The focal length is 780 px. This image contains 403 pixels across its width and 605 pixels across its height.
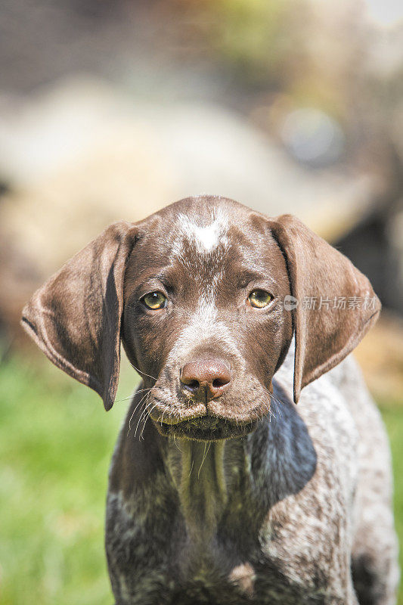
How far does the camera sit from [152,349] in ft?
9.96

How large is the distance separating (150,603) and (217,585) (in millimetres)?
339

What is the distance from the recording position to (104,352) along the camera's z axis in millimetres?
3178

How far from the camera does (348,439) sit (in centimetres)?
395

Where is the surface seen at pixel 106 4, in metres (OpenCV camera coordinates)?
(-2.09, -6.55, 17.16)

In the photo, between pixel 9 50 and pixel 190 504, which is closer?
pixel 190 504

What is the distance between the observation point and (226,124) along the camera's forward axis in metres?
11.4

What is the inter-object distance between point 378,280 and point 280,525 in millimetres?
7031

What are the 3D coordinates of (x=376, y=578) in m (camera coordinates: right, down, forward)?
(0.92, 1.46, 4.13)

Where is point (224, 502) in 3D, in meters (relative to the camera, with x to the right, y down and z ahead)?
(0.10, 0.86, 3.35)

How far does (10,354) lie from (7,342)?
0.12m

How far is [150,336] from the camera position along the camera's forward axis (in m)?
3.05

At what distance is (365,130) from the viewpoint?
13.4 meters

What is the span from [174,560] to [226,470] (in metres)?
0.43

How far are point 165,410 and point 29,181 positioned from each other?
6067 millimetres

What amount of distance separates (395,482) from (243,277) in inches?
147

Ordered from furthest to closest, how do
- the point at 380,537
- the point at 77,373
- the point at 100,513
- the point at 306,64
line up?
the point at 306,64, the point at 100,513, the point at 380,537, the point at 77,373

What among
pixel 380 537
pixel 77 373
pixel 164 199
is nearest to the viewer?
pixel 77 373

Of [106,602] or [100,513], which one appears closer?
[106,602]

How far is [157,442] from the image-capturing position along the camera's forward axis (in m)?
3.37

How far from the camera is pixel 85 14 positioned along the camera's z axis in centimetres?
1708

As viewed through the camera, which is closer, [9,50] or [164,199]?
[164,199]

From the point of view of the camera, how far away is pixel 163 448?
337 centimetres
